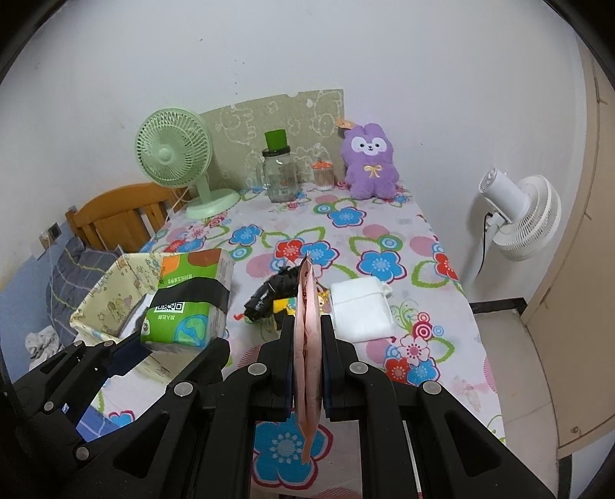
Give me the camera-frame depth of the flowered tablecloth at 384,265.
0.372 m
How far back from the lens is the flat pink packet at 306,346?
0.089 m
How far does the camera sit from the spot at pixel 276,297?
0.318 m
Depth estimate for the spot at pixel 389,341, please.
0.266 m
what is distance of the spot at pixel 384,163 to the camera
0.532 m
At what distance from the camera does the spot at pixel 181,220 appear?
0.631 m
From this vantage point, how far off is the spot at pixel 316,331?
0.092 m
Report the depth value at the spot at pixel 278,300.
0.311 m
